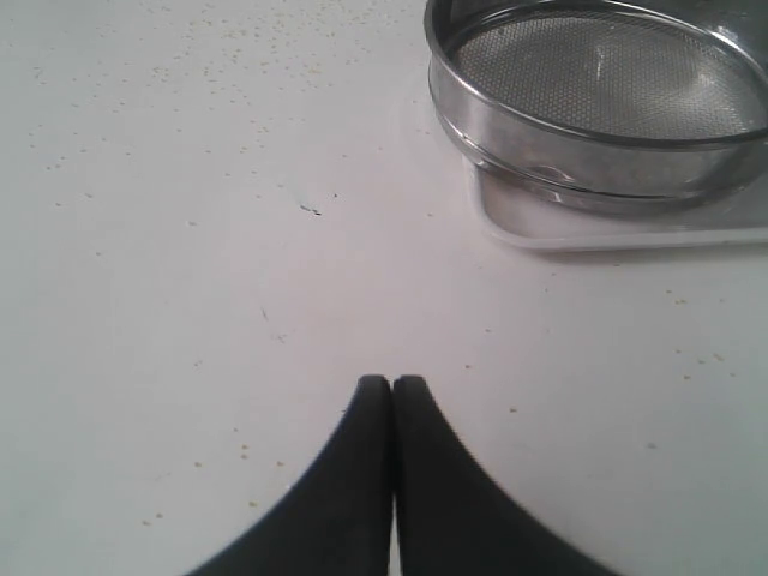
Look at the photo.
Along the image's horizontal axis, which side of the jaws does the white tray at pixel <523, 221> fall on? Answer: right
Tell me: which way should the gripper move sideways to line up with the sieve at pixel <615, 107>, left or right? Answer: right
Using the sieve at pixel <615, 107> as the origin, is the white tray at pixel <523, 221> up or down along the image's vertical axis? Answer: down
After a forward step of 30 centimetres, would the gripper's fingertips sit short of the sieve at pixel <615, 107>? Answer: no
